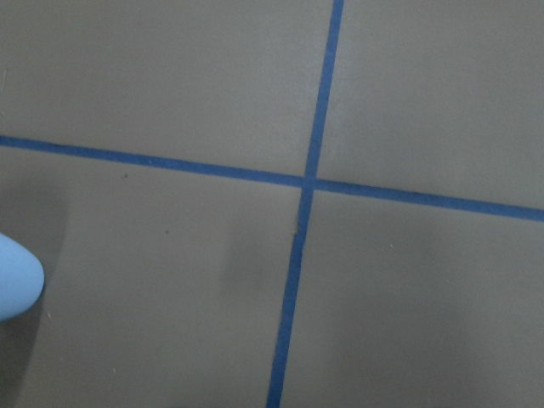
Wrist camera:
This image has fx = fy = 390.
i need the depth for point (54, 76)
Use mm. About 382 millimeters
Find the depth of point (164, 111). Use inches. About 14.3 inches
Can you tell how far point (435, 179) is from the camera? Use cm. About 32.7 centimeters
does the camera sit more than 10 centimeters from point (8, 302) Yes
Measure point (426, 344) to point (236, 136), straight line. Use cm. About 22.8 centimeters
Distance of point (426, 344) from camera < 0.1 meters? No
